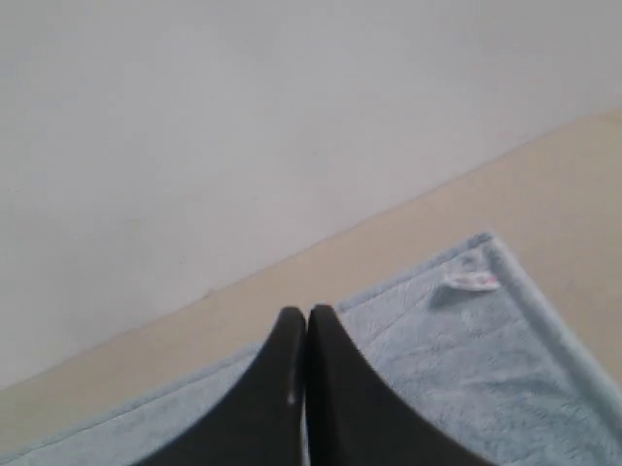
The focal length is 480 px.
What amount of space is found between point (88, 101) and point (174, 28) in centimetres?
13.4

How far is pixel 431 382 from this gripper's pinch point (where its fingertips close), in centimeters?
31.4

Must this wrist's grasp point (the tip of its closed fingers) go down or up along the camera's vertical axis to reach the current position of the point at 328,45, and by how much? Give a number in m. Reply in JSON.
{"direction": "up", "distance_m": 0.226}

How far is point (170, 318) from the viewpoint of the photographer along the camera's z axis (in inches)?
28.90

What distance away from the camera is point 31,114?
1.860ft

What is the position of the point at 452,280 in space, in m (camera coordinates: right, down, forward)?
(0.150, 0.075, 0.504)

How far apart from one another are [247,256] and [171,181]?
15.3cm

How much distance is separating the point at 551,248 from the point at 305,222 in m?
0.31

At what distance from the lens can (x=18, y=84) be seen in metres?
0.55

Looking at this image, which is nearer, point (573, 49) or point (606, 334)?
point (606, 334)

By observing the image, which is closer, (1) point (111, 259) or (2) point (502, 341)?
(2) point (502, 341)

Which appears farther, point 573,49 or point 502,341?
point 573,49

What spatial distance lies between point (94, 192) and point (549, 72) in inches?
23.52

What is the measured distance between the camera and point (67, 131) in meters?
0.58

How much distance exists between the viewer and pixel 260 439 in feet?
0.21

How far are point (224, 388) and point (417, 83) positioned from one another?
0.42 m

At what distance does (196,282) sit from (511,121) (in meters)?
0.49

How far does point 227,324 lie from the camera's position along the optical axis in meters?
0.64

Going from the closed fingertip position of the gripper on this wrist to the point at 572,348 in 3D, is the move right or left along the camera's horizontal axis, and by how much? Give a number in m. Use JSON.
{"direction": "right", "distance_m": 0.199}

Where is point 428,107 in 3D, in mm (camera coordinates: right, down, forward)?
(152, -130, 616)

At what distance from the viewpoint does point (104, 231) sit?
64.7 cm

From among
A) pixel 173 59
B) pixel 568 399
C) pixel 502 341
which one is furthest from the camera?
pixel 173 59

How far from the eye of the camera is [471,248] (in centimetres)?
53.7

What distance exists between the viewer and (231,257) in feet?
2.26

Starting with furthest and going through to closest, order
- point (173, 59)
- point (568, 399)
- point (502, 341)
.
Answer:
point (173, 59), point (502, 341), point (568, 399)

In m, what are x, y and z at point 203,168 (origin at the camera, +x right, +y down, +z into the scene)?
(-0.137, -0.052, 0.619)

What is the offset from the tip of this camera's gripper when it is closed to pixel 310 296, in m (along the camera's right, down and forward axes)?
(0.001, 0.080, 0.486)
